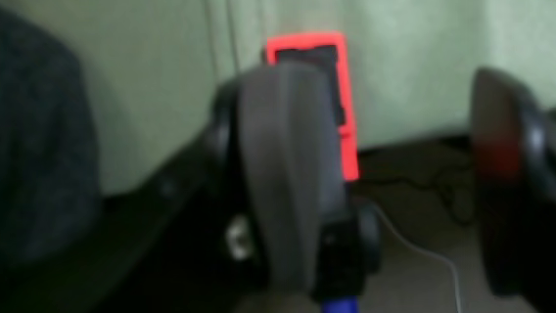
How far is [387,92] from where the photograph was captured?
0.652 feet

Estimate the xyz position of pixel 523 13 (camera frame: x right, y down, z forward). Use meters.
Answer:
(0.094, -0.055, 0.190)

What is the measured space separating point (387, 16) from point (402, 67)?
0.79 inches

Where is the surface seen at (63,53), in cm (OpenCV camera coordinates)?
(-6.9, -3.5, 19.7)

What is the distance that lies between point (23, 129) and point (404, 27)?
0.13 metres

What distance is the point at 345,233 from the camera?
16.0 cm

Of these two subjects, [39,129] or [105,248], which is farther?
[39,129]

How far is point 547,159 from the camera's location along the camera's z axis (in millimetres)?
78

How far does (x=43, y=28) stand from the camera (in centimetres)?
20.1

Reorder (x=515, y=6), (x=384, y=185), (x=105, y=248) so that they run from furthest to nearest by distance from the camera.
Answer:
(x=384, y=185), (x=515, y=6), (x=105, y=248)

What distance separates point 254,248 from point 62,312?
38 mm

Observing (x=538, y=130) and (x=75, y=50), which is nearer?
(x=538, y=130)

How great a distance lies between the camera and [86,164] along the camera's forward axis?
0.20 m

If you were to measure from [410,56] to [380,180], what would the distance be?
0.77 metres

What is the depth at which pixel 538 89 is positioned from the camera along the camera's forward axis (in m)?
0.19

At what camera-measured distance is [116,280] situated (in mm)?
69

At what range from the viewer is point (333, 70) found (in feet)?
0.62
